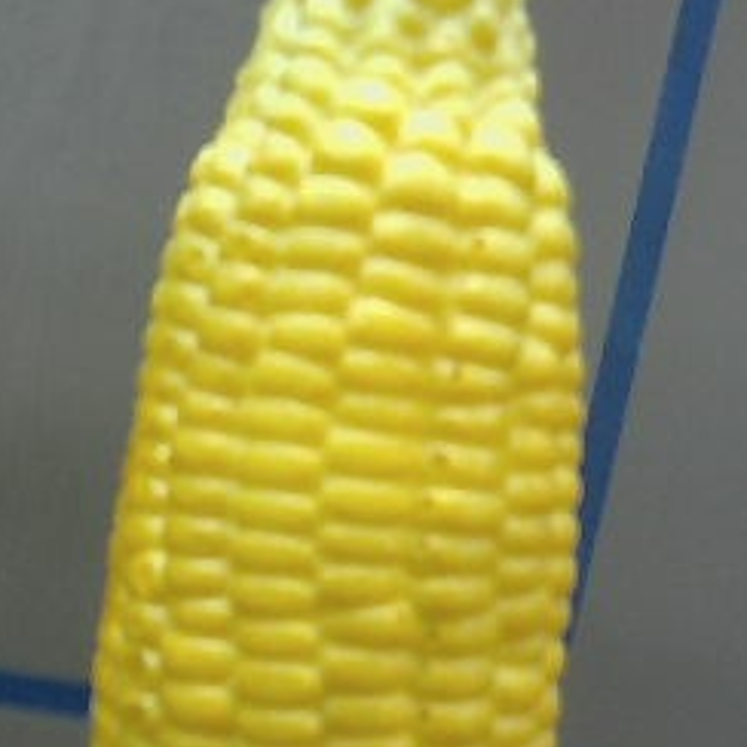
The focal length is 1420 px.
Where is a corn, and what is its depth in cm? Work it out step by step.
Position in the image: (332, 647)
Edges: (130, 437), (577, 488)
Apparent size = sqrt((577 - 130)^2 + (488 - 437)^2) = 450 px
Real size ≈ 4.0 cm
Depth = focal length * real size / apparent size = 1420 * 4.0 / 450 = 12.6 cm
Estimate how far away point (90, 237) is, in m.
0.350
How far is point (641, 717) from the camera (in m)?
0.375
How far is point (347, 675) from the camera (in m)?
0.122
